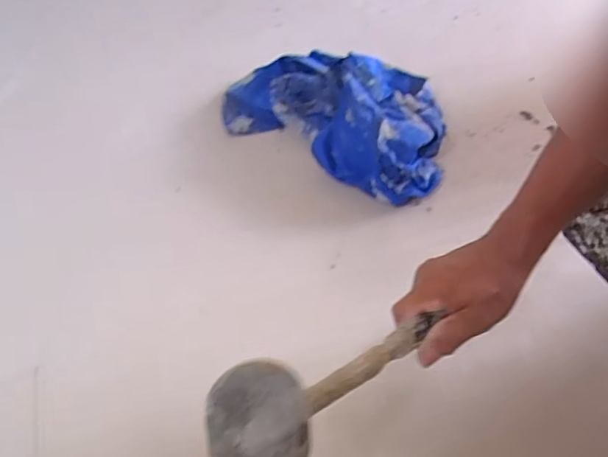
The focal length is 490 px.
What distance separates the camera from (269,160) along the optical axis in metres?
0.719

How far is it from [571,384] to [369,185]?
59.6 cm

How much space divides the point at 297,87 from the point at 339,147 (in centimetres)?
14.1

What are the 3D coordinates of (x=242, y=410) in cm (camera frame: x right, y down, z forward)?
(-3.2, 9.5, 25.9)

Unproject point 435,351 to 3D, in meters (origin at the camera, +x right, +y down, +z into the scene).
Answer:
(0.099, 0.093, 0.373)

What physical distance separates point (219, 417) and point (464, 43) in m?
0.852

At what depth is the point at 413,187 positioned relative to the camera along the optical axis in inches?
23.96

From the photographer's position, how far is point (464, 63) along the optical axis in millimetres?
910

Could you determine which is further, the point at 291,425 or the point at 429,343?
the point at 429,343

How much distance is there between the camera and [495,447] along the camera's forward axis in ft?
2.951

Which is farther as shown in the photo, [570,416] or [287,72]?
[570,416]

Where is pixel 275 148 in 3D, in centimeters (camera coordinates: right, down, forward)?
(-4.1, -11.7, 72.3)

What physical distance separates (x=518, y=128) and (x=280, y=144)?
34.6 centimetres

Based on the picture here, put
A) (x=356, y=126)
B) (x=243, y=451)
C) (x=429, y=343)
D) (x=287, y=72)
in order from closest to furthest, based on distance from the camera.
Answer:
(x=243, y=451), (x=429, y=343), (x=356, y=126), (x=287, y=72)

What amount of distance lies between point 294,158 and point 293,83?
0.109 meters

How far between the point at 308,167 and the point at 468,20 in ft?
1.568

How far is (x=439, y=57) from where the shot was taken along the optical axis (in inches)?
35.35

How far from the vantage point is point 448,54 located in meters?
0.901

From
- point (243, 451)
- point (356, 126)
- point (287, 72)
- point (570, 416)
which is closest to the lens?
point (243, 451)

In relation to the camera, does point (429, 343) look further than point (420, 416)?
No

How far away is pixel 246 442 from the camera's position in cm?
25.1

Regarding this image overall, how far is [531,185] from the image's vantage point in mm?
397

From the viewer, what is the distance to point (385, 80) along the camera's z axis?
723 millimetres
